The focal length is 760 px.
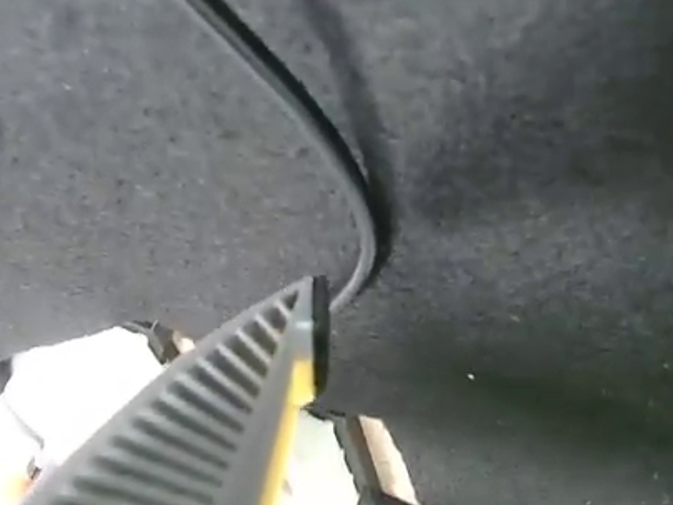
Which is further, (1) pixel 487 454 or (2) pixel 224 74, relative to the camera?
(1) pixel 487 454

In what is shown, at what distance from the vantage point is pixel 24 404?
0.243 m

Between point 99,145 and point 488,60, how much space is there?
0.253 feet

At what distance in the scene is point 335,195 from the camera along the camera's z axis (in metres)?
0.133

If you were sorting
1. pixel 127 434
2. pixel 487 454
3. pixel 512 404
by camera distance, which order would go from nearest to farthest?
pixel 127 434, pixel 512 404, pixel 487 454

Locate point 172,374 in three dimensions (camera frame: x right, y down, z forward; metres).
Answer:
(-0.021, 0.016, 0.100)

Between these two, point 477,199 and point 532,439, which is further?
point 532,439

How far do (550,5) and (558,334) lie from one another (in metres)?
0.075

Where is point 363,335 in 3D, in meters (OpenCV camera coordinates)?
(0.006, 0.018, 0.170)

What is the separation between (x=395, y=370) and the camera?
0.589 ft

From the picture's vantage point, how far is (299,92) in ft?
0.362

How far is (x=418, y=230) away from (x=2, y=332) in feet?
0.468

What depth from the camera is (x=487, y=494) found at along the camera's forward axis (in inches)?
8.83

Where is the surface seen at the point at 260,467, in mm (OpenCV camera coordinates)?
(-9, 25, 90)

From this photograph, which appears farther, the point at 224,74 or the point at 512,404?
the point at 512,404

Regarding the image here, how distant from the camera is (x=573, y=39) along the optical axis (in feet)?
0.308

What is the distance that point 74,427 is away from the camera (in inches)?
9.02

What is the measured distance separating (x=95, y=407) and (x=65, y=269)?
5.5 centimetres

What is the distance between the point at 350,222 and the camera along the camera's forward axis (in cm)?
13.8

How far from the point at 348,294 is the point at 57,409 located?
0.119 meters

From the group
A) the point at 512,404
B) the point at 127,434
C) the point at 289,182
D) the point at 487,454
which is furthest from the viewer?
the point at 487,454

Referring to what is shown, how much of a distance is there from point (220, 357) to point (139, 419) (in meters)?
0.014

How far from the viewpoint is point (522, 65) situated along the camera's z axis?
9.9 centimetres
